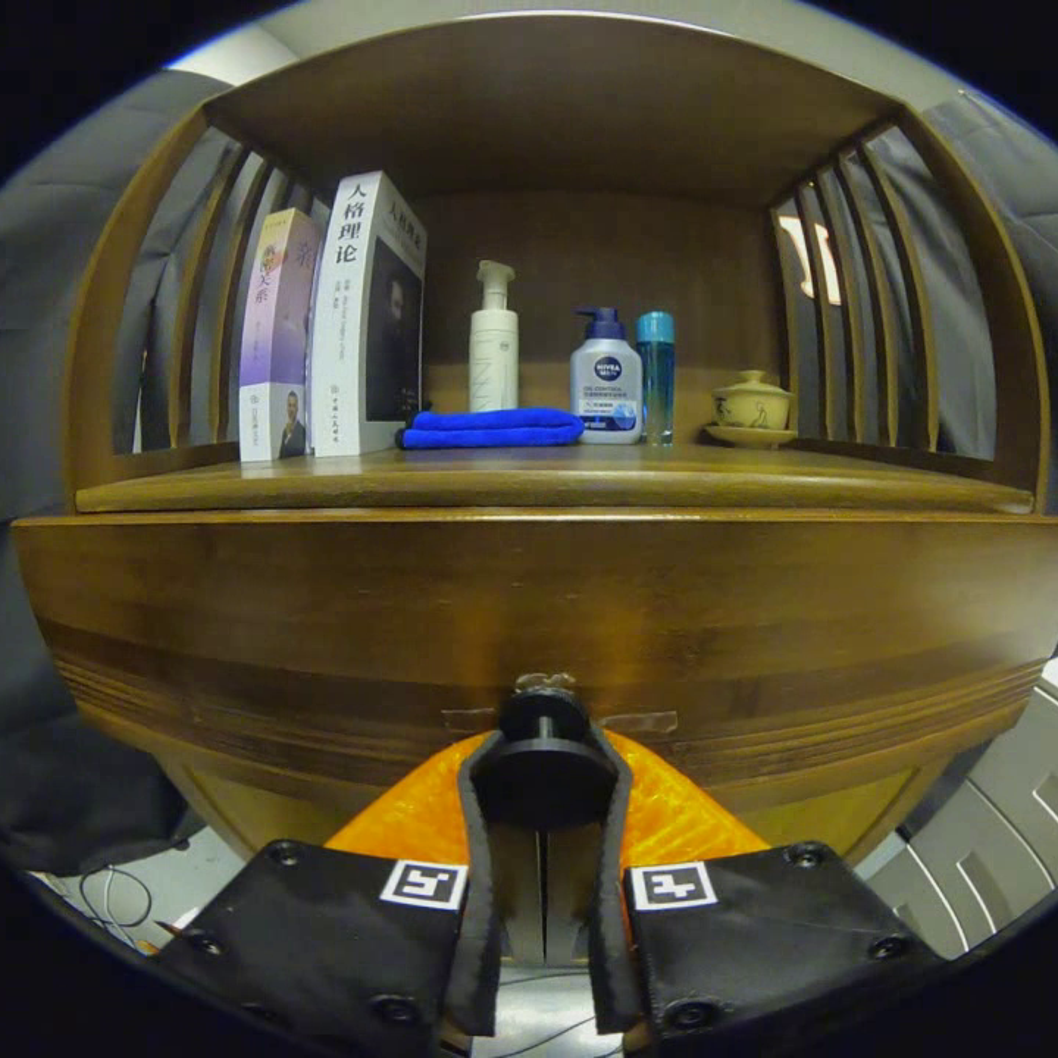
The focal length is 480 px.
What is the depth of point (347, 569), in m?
0.14
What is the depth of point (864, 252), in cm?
27.2
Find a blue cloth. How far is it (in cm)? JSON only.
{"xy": [523, 428], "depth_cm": 34.9}
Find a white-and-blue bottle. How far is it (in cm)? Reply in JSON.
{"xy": [609, 372], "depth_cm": 37.3}
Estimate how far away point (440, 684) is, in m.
0.15
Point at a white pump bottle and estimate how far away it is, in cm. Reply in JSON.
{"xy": [497, 321], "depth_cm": 38.1}
